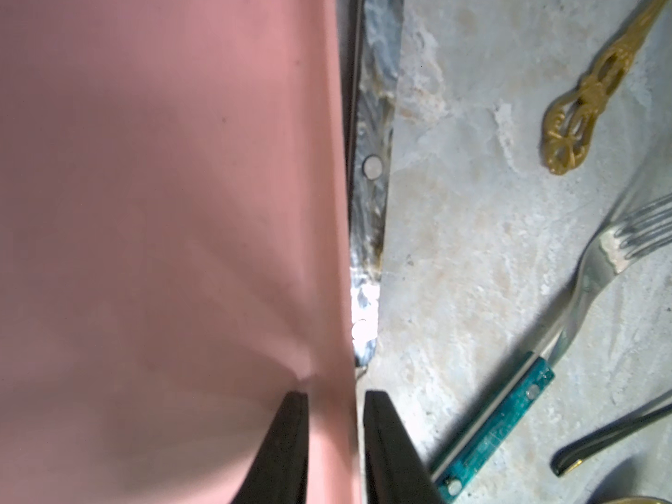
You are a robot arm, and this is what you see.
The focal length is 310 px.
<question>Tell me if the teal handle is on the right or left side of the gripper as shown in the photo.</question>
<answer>Right</answer>
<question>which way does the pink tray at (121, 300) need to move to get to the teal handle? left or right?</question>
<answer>Right</answer>
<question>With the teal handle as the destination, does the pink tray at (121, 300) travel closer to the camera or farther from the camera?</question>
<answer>Farther</answer>
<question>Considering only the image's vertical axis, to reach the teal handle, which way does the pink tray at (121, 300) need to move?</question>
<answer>Down</answer>
